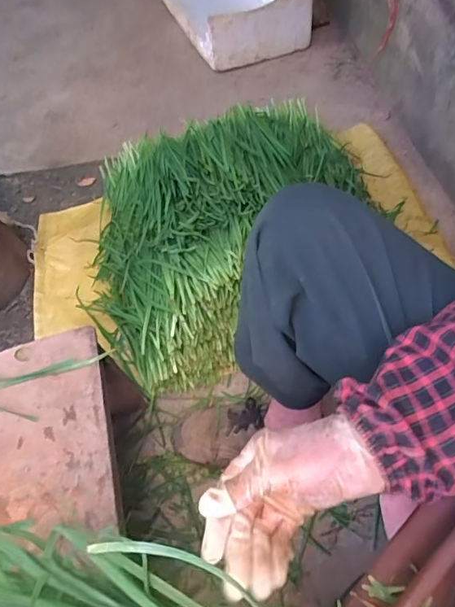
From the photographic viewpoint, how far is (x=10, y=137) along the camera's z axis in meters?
1.335

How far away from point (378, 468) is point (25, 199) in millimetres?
1173

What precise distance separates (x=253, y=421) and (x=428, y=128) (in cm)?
79.6

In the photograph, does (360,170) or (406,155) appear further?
(406,155)

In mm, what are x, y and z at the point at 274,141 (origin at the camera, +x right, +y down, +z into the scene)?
(99, -340, 920)

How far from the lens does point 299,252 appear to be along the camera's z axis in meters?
0.425

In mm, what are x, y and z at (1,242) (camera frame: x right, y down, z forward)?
(-492, -136, 995)

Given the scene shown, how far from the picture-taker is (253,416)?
2.464 feet

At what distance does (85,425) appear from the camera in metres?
0.575

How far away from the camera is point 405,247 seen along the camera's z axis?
437 millimetres

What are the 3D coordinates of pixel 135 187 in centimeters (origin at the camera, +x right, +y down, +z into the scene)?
(-19.9, -25.4, 97.6)

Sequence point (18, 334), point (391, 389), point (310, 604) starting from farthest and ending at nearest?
point (18, 334) > point (310, 604) > point (391, 389)

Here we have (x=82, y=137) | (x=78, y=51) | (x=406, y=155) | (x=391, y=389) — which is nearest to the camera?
(x=391, y=389)

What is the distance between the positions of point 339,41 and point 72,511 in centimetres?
163.0

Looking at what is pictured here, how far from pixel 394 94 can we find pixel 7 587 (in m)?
1.397

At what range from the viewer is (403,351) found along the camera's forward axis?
36.9 cm

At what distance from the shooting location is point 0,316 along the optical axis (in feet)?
3.399

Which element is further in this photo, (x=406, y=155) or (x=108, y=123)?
(x=108, y=123)

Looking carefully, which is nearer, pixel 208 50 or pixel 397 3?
pixel 397 3

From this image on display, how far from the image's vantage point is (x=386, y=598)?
392 mm

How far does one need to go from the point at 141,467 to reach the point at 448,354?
0.610 metres

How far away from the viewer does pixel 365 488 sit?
0.343m

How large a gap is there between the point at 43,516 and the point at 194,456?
11.29 inches
